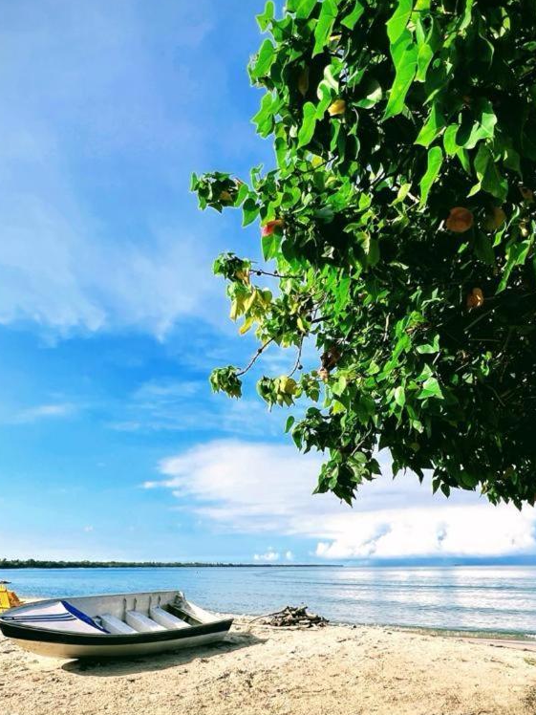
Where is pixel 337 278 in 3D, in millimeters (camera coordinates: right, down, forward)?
(573, -638, 4227)

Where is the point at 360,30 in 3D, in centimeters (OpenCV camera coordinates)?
(48, -169, 278)

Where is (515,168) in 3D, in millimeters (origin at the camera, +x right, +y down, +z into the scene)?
(953, -719, 2035)

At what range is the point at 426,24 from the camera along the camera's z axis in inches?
85.1

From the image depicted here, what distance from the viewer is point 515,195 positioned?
3188 millimetres

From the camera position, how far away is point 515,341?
488 cm

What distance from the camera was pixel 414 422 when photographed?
3520mm

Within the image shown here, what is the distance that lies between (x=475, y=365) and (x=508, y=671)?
290 inches

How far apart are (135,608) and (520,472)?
426 inches

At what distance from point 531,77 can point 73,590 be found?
214ft

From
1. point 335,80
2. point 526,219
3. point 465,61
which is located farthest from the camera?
point 526,219

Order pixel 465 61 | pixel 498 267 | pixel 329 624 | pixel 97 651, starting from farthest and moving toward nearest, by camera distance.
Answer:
pixel 329 624
pixel 97 651
pixel 498 267
pixel 465 61

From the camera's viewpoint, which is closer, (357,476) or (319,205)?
(319,205)

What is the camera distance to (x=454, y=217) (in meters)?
2.97

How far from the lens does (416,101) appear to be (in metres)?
2.65

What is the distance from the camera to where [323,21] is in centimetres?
265

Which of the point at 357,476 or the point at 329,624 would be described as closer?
the point at 357,476

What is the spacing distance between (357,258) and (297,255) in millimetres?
429

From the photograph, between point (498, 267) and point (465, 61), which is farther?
point (498, 267)

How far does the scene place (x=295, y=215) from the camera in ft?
11.4

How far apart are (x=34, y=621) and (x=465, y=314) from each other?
9.93 meters

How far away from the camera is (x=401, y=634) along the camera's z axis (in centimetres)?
1444

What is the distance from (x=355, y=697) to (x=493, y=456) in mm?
4702
